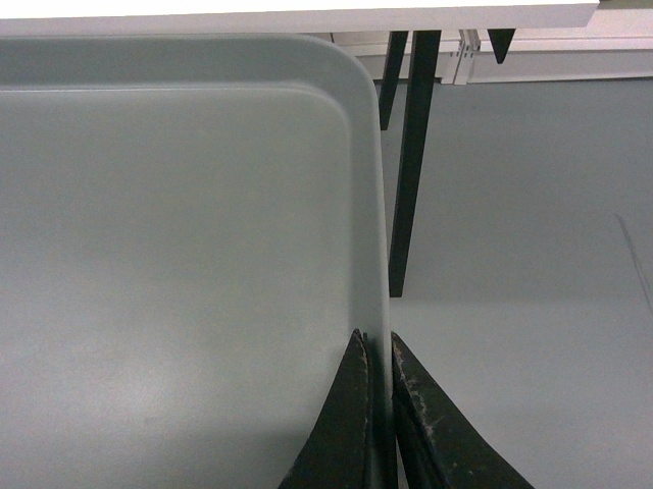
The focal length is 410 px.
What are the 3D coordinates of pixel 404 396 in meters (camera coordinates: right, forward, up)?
(0.013, 0.075, -0.027)

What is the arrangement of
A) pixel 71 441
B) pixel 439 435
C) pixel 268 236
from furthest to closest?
pixel 268 236, pixel 71 441, pixel 439 435

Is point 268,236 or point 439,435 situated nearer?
point 439,435

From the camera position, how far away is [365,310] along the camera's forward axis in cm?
10.2

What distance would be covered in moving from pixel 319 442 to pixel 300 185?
3.39 inches

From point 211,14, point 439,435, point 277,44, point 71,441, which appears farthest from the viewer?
point 211,14

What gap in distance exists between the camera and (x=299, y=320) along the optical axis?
11.0 centimetres

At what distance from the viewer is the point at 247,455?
0.305 ft

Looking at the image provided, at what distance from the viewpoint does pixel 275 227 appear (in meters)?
0.12

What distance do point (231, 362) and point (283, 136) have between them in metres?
0.08

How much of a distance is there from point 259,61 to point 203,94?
25 mm

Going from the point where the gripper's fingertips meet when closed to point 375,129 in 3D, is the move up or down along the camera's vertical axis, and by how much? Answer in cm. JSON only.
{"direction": "up", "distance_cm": 6.1}

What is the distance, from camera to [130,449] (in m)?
0.09

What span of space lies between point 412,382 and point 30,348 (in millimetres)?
99

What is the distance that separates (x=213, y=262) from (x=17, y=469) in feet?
0.21

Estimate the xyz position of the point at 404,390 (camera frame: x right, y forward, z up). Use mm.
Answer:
(13, 76, -26)

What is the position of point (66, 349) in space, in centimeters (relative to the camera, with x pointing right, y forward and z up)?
(-7.0, 10.5, -2.6)

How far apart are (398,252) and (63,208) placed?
79.3 centimetres

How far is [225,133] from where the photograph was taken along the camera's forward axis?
14.2cm

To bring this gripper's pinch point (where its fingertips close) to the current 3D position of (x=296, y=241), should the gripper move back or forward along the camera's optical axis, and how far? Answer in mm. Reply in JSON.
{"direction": "forward", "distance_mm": 22}

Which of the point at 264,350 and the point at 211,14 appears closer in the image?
the point at 264,350

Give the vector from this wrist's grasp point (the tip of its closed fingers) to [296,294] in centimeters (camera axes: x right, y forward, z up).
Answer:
(-1.9, 1.3, 1.0)

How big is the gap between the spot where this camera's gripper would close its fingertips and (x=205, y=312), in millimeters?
45

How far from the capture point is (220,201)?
12.9cm

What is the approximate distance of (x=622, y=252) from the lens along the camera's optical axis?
1039mm

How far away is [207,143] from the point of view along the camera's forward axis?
5.54 inches

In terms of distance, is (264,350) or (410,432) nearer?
(410,432)
